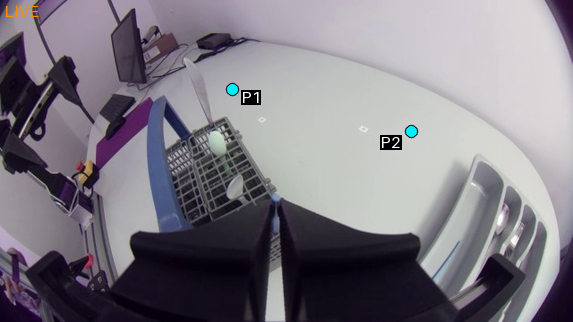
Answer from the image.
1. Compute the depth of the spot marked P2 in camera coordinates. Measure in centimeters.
36.7
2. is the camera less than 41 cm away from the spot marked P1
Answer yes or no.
No.
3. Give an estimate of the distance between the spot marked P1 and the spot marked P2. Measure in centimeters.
51.8
